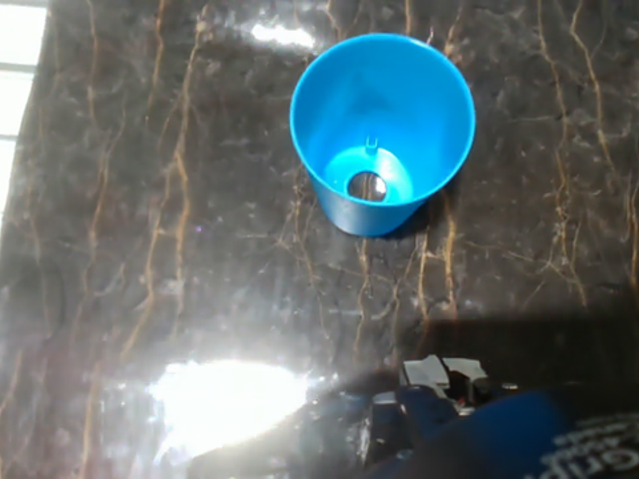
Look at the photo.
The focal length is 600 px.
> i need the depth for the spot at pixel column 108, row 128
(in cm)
34.6 cm.
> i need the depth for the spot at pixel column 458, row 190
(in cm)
33.5 cm.
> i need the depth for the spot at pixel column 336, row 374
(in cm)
31.2 cm.
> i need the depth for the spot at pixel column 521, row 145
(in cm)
34.2 cm.
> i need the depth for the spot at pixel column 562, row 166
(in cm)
33.8 cm.
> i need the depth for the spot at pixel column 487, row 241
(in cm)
32.8 cm.
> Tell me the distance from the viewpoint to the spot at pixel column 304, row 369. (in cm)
That's 31.2 cm.
